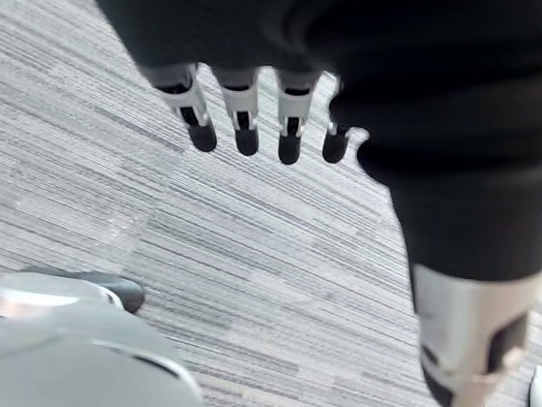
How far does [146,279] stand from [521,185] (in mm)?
576

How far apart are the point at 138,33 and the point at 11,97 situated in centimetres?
60.9

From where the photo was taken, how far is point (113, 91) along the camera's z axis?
553 millimetres

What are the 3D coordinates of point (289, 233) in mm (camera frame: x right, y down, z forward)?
(41, 64, 629)

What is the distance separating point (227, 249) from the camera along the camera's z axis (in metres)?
0.585

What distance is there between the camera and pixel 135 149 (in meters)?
0.552

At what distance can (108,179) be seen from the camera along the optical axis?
21.02 inches

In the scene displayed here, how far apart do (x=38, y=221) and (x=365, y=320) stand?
666 millimetres

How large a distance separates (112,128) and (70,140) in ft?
0.226

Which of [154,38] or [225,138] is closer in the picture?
[154,38]

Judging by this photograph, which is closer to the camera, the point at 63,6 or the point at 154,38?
the point at 154,38

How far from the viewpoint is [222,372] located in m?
0.555

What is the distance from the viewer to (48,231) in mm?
501

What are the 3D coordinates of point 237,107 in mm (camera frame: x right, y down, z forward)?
(-16, -46, 143)

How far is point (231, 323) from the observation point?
57.1 cm

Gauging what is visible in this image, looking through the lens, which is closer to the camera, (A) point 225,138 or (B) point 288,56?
(B) point 288,56

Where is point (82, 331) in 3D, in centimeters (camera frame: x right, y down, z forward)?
(-13.8, 9.4, 22.0)

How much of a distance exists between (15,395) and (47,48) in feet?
1.950

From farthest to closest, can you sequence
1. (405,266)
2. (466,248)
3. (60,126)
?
(405,266), (60,126), (466,248)

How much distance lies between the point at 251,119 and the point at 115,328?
19.9cm

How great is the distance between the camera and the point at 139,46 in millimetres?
76

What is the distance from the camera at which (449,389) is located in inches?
3.04

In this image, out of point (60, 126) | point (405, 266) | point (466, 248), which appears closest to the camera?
point (466, 248)
